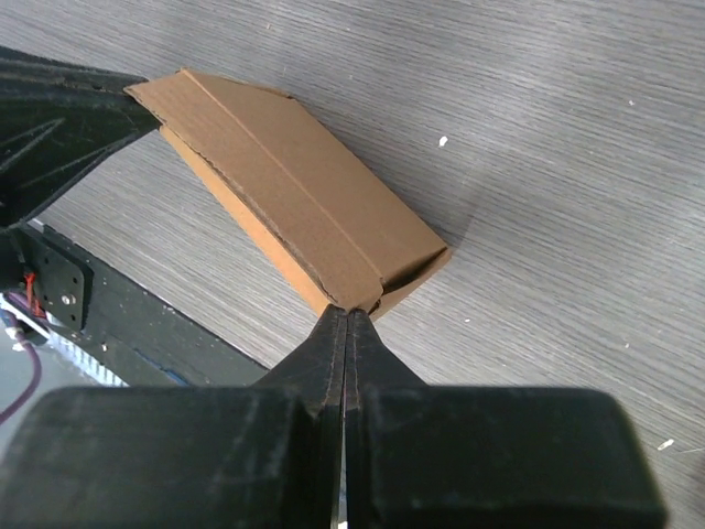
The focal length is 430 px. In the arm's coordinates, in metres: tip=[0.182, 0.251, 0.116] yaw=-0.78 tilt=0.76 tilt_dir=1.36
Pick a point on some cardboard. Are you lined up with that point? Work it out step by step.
Cardboard: at (332, 226)
Spot straight below the gripper: (433, 256)
Offset right in the image: about -0.015 m
Offset up in the image: about 0.028 m
Image right, in the arm's axes = (cos(yaw), sin(yaw)) = (cos(-0.78), sin(-0.78)) = (0.711, -0.703)
Image up, in the arm's axes = (-sin(yaw), cos(yaw)) = (0.703, 0.711)
Move = offset right * image right + offset up * image up = -0.015 * (0.711, -0.703) + 0.028 * (0.703, 0.711) = (0.009, 0.030) m
Target = tip + move = (0.182, 0.251) + (0.009, 0.030) = (0.191, 0.281) m
Distance to move = sqrt(0.009^2 + 0.030^2) = 0.031 m
Lined up (within 0.02 m)? 0.031 >= 0.02, so no
